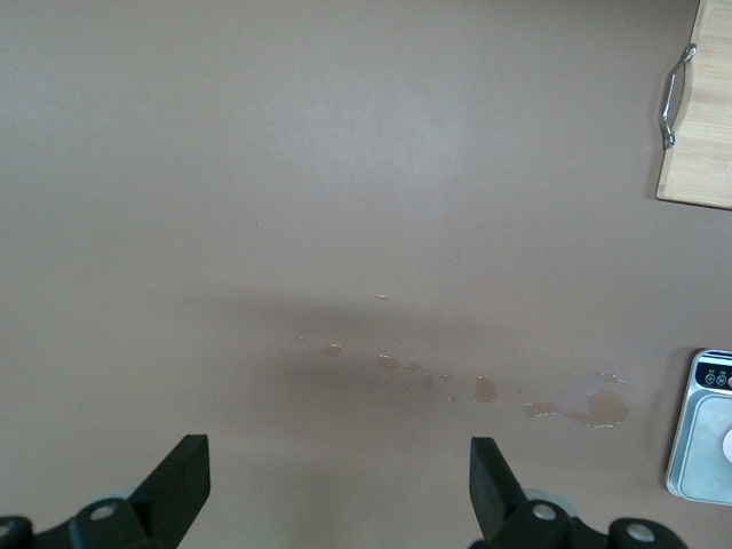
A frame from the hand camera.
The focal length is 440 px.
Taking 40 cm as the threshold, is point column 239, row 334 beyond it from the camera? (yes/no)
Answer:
Yes.
